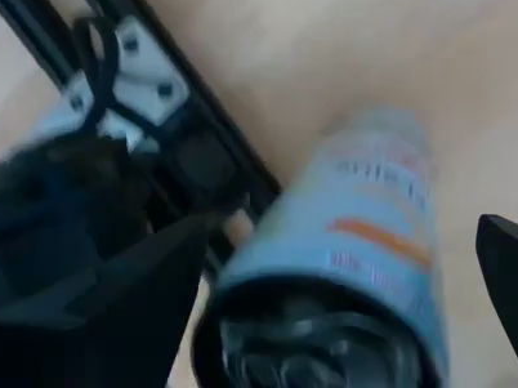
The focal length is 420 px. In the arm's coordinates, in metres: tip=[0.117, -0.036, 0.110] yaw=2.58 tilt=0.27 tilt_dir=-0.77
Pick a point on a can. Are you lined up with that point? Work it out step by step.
Can: at (340, 248)
Spot straight below the gripper: (333, 233)
Offset right in the image ≈ 0.004 m
Offset up in the image ≈ 0.003 m
Image right, in the arm's axes = (cos(yaw), sin(yaw)) = (cos(2.58), sin(2.58)) = (-0.846, 0.533)
Image up, in the arm's axes = (-sin(yaw), cos(yaw)) = (-0.533, -0.846)
Move = offset right × image right + offset up × image up = 0.004 × (-0.846, 0.533) + 0.003 × (-0.533, -0.846) = (-0.005, 0.000) m
Goal = tip + move = (0.117, -0.036) + (-0.005, 0.000) = (0.112, -0.036) m
Length of the move = √((-0.005)² + 0.000²) = 0.005 m
Lined up (within 0.02 m)? 0.005 < 0.02, so yes
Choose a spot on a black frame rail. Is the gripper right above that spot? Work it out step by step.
Black frame rail: at (204, 143)
Spot straight below the gripper: (333, 233)
Offset right in the image ≈ -0.089 m
Offset up in the image ≈ -0.007 m (as if seen from straight overhead; perspective puts the point's pixel above the landing spot)
Image right, in the arm's axes = (cos(yaw), sin(yaw)) = (cos(2.58), sin(2.58)) = (-0.846, 0.533)
Image up, in the arm's axes = (-sin(yaw), cos(yaw)) = (-0.533, -0.846)
Move = offset right × image right + offset up × image up = -0.089 × (-0.846, 0.533) + (-0.007) × (-0.533, -0.846) = (0.079, -0.042) m
Goal = tip + move = (0.117, -0.036) + (0.079, -0.042) = (0.196, -0.078) m
Length of the move = √(0.079² + (-0.042)²) = 0.089 m
Lined up (within 0.02 m)? 0.089 ≥ 0.02, so no
